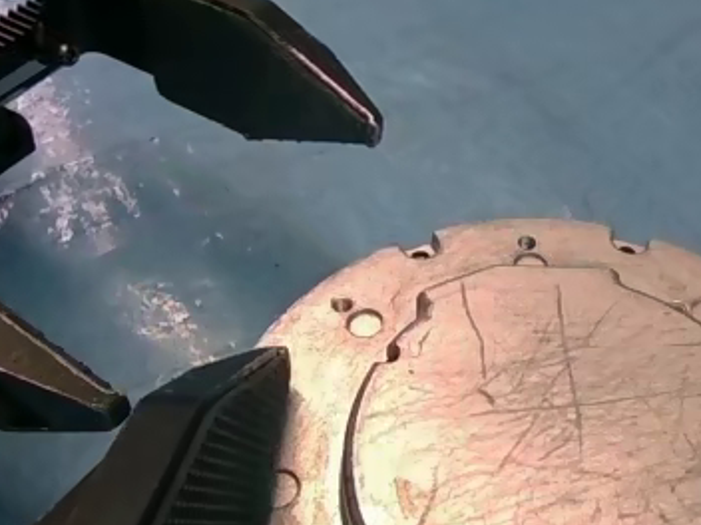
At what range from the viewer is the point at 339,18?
0.242m

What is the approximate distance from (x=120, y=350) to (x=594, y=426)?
103 millimetres

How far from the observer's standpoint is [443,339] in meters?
0.104

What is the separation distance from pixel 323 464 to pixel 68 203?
0.403 feet

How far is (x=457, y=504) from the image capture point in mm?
86

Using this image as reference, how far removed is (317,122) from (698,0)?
0.615 ft

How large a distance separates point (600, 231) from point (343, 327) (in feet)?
0.144

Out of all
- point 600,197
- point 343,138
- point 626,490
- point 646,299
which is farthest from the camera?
point 600,197

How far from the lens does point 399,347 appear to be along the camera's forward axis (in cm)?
10.5

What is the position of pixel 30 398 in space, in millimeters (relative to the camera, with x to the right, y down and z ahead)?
(-37, 16, 95)

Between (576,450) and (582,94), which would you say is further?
(582,94)

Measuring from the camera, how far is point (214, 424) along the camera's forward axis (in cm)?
8.1

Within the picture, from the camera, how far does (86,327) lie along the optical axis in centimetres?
16.8

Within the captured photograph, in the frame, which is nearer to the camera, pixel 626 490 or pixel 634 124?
pixel 626 490

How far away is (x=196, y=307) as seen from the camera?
17.0cm

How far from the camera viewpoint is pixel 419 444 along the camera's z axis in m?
0.093

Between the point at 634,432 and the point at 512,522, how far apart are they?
2.0 centimetres

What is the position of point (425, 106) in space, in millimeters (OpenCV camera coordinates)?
(21, -44, 219)

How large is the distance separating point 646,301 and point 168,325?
0.328ft

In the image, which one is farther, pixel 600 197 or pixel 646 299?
pixel 600 197

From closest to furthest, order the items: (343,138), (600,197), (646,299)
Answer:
(646,299) → (343,138) → (600,197)

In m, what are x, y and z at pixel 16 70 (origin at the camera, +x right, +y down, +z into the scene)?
(-0.061, -0.035, 0.153)

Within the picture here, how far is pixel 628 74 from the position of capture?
0.233 meters
